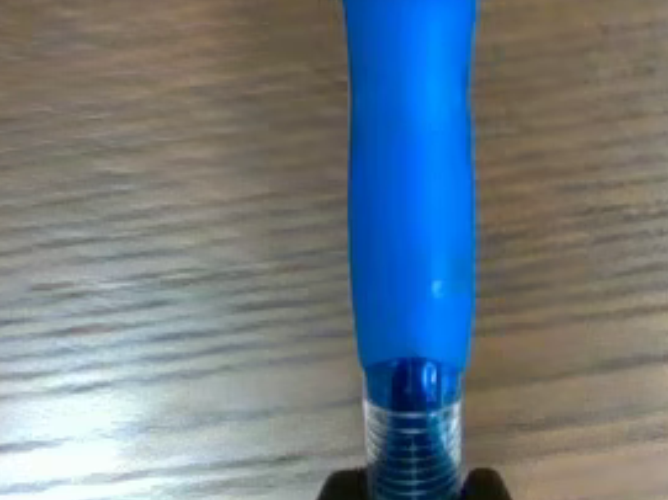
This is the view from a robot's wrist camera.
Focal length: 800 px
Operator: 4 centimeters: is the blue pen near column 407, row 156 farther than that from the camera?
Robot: yes
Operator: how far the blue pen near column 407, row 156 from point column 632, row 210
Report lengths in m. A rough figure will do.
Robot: About 0.03 meters apart.
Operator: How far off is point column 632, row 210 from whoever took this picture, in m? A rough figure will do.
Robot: Approximately 0.09 meters.
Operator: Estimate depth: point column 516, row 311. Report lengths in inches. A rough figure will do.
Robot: Close to 4 inches.
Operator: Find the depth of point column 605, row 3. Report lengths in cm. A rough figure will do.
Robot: Maybe 8 centimeters.
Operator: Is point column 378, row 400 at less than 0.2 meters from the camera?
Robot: yes
